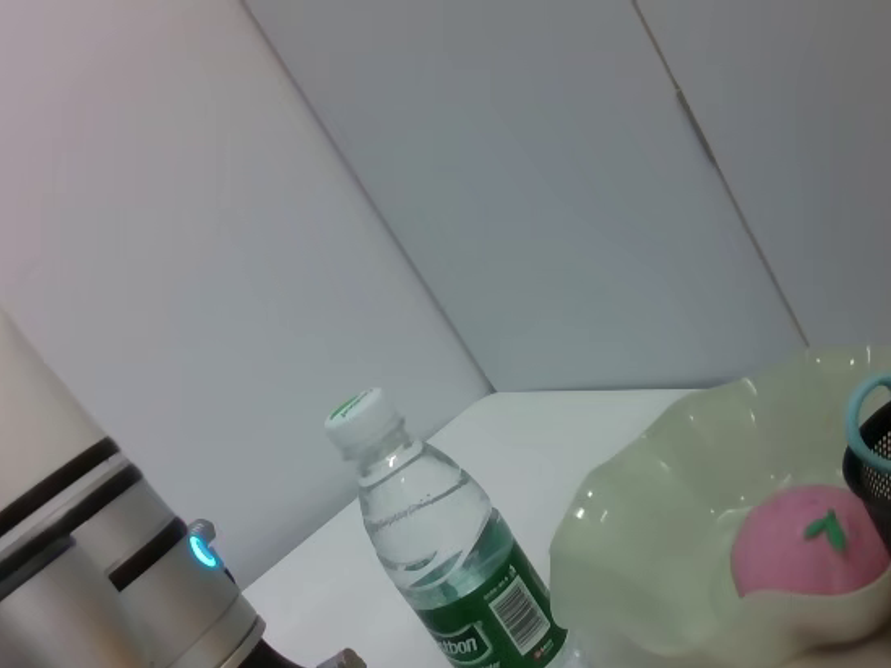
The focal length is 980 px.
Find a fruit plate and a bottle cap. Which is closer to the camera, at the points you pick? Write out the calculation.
Fruit plate: at (641, 547), depth ~ 51.6 cm
Bottle cap: at (367, 417), depth ~ 43.2 cm
Depths: 43.2 < 51.6
Closer: bottle cap
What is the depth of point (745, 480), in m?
0.533
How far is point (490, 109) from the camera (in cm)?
70.0
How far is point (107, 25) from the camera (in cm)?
82.0
